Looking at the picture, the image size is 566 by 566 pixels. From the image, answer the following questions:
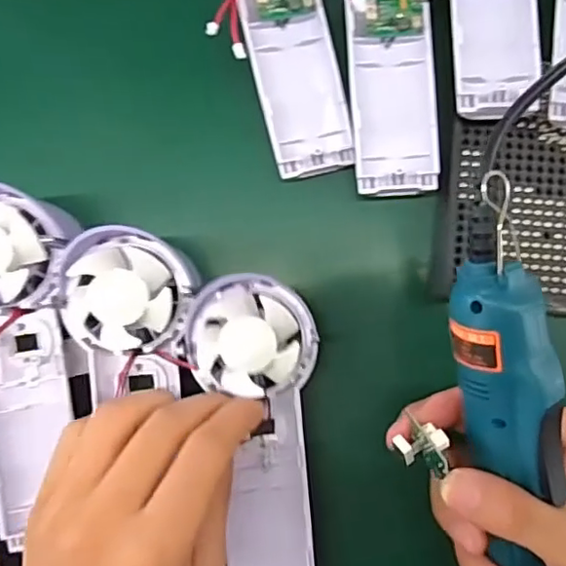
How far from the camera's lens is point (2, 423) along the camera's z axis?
1.011ft

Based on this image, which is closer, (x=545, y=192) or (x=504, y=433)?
(x=504, y=433)

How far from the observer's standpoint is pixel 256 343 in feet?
0.918

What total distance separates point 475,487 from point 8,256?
23.4 cm

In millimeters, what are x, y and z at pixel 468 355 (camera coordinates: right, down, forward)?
(74, 29, 227)

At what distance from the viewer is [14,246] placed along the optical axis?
292mm

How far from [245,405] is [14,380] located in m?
0.125

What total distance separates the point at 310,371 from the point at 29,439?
0.473 ft

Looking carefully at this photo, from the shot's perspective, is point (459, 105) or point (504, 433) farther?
point (459, 105)

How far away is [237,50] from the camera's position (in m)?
0.299

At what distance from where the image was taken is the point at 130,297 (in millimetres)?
284

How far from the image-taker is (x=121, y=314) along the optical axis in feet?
0.935

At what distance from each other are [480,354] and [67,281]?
19.8 cm

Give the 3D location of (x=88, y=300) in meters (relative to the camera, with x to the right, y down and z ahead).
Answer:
(-0.089, 0.008, 0.285)

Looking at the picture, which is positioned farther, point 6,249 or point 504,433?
point 6,249

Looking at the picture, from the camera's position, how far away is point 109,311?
0.286 m

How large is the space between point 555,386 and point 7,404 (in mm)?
259

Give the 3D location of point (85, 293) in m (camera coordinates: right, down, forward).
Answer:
(-0.090, 0.005, 0.286)

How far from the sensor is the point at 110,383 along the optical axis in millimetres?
304

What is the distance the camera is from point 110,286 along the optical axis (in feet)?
0.933

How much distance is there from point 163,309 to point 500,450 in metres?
0.164
